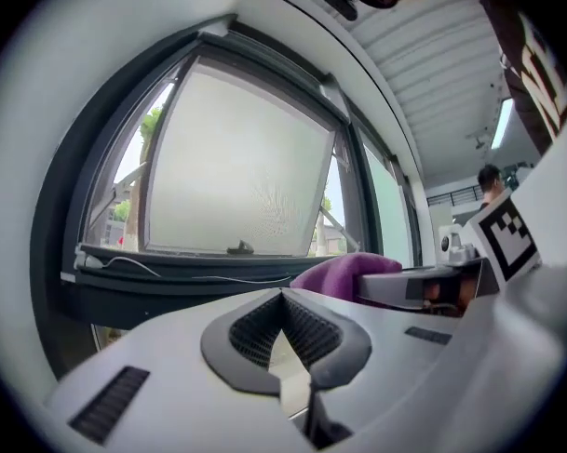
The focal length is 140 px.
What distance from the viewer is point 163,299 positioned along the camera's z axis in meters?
0.156

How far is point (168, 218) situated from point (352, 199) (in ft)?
2.476

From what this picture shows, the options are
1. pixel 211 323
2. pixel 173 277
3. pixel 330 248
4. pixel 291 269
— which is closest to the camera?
pixel 211 323

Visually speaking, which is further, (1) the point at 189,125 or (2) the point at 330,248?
(2) the point at 330,248

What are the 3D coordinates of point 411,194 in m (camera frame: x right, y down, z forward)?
(2.922, -0.704, 2.532)

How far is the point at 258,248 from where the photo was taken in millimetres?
626

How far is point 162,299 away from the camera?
156 mm

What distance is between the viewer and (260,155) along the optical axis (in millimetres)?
545

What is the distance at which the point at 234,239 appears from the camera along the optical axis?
0.557m

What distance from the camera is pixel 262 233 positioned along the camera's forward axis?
62.2cm

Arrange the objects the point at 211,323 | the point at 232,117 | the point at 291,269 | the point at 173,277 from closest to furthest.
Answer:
the point at 211,323 → the point at 173,277 → the point at 291,269 → the point at 232,117

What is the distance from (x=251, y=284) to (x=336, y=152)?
800 millimetres

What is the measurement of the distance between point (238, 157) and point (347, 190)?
1.691ft

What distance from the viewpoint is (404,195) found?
1762mm

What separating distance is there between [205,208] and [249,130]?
1.185 feet

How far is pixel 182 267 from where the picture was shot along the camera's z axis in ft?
0.573

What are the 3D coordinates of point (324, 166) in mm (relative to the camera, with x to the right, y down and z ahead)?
(233, -343, 742)

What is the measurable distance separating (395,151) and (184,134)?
9.320 feet

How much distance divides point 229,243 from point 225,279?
0.370 meters

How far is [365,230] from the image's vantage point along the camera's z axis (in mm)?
537

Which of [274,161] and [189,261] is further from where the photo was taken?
[274,161]

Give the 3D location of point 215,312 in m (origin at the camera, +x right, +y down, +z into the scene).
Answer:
(-0.039, 0.050, 0.070)
